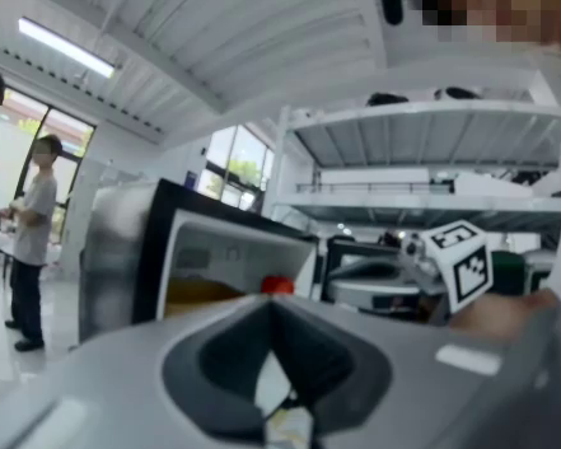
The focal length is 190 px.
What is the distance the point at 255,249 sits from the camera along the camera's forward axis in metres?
0.543

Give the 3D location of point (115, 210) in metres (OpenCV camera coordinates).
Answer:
(-0.206, -0.012, 0.192)

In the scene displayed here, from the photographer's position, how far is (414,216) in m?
0.903

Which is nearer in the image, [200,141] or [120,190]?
[120,190]

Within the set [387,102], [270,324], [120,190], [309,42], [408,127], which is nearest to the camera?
[270,324]

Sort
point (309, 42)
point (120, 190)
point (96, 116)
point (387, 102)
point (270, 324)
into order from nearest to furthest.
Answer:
point (270, 324), point (120, 190), point (387, 102), point (309, 42), point (96, 116)

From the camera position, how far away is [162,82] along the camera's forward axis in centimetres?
176.9

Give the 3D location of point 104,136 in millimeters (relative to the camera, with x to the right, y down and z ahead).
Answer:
(-2932, -1396, 2261)

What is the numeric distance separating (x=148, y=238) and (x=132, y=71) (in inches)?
113.32

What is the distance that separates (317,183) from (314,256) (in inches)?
43.14

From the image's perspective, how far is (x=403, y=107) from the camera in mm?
678

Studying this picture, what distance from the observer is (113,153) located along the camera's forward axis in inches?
96.32

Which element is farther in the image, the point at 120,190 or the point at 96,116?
the point at 96,116

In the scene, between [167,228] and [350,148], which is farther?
[350,148]

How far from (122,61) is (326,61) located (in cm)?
233.0

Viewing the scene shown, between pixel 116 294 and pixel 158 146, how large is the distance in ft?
13.119

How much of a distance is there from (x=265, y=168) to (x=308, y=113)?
2313mm

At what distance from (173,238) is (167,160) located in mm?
4020

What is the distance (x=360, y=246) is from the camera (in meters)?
0.462

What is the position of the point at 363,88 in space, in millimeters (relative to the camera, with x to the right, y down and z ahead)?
(753, -1175, 1380)

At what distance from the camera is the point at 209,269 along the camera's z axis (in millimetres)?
449

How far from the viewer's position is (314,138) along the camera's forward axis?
3.526 feet

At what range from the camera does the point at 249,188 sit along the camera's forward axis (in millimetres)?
5671
